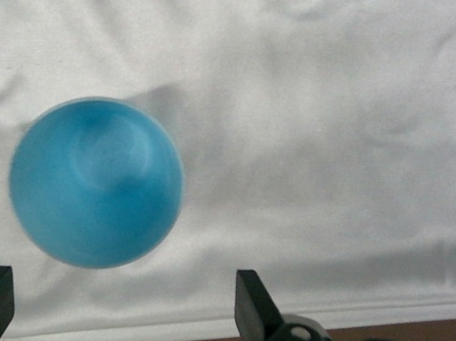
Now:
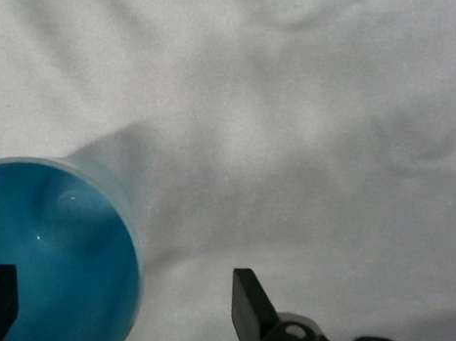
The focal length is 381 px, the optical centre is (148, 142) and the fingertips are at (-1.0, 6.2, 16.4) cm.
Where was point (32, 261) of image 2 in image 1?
[75, 193]
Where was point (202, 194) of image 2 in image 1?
[214, 147]
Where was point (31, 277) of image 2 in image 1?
[75, 205]
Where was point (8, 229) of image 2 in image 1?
[59, 164]
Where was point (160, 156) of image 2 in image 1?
[184, 113]
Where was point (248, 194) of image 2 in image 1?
[250, 150]
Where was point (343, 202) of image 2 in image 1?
[326, 163]
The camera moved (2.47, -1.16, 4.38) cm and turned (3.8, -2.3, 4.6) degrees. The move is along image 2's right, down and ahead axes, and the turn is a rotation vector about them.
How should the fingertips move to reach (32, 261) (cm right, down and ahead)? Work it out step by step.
In image 1: (75, 193)
Lens distortion: small
Without the rotation = (75, 193) rotated by (-3.8, 2.3, -4.6) degrees = (95, 224)
Shift in x = 95 - 32 = 63 px
Pixels from centre = 95 - 148 = -53 px
Depth = (focal length * move right - pixels from centre * move ahead) / shift = (381 * 2.47 - (-53) * 4.38) / 63 = (941.07 - (-232.14)) / 63 = 1173.21 / 63 = 18.6 cm
Right of the camera = (x - centre x) * depth / focal length = (32 - 148) * 18.6 / 381 = -5.7 cm
Down from the camera = (y - centre y) * depth / focal length = (261 - 142) * 18.6 / 381 = 5.8 cm
From the fingertips = (right, down, depth) - fingertips = (-5.7, 5.8, 18.6) - (-1.0, 6.2, 16.4) = (-4.7, -0.4, 2.2) cm
Between the fingers? no
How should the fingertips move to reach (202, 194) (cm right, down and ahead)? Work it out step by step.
In image 1: (214, 147)
Lens distortion: small
Without the rotation = (214, 147) rotated by (-3.8, 2.3, -4.6) degrees = (231, 166)
Shift in x = 231 - 202 = 29 px
Pixels from centre = 231 - 148 = 83 px
Depth = (focal length * move right - pixels from centre * move ahead) / shift = (381 * 2.47 - 83 * 4.38) / 29 = (941.07 - 363.54) / 29 = 577.53 / 29 = 19.9 cm
Right of the camera = (x - centre x) * depth / focal length = (202 - 148) * 19.9 / 381 = 2.8 cm
Down from the camera = (y - centre y) * depth / focal length = (194 - 142) * 19.9 / 381 = 2.7 cm
From the fingertips = (right, down, depth) - fingertips = (2.8, 2.7, 19.9) - (-1.0, 6.2, 16.4) = (3.8, -3.5, 3.5) cm
Between the fingers? no
